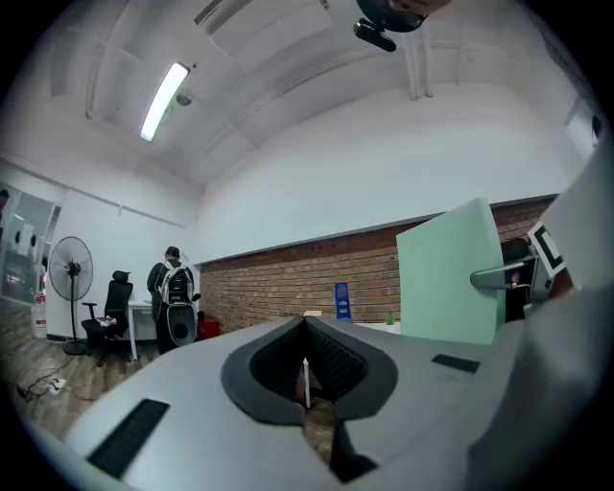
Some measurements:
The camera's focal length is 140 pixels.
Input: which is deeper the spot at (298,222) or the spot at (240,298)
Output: the spot at (240,298)
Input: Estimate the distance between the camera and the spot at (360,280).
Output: 104.4cm
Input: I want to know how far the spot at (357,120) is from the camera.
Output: 113.9cm
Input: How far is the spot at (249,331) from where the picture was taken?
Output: 7.9cm
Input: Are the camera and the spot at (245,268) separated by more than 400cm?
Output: no
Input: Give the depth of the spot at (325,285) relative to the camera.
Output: 117.7cm
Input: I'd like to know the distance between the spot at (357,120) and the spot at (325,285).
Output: 163.2cm
